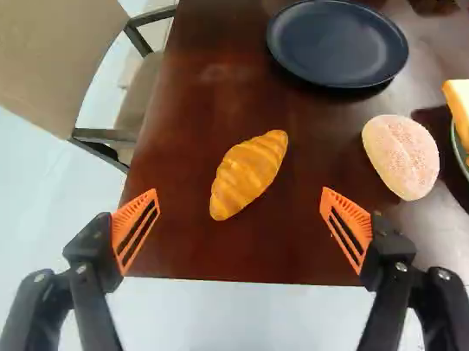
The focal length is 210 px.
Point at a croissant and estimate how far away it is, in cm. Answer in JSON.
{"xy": [250, 175], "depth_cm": 23.9}
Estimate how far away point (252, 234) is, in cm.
24.9
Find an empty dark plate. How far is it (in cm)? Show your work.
Pixel: (337, 41)
Edge pixels: (267, 44), (407, 44)
Span in pixels = 407 − 267 = 140 px
True span ≈ 26.0 cm
Distance from the camera = focal length × true span / span in pixels = 210 × 26.0 / 140 = 39.0 cm
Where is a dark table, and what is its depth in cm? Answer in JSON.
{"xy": [213, 74], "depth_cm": 37.1}
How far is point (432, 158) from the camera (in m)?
0.231
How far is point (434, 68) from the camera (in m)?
0.366
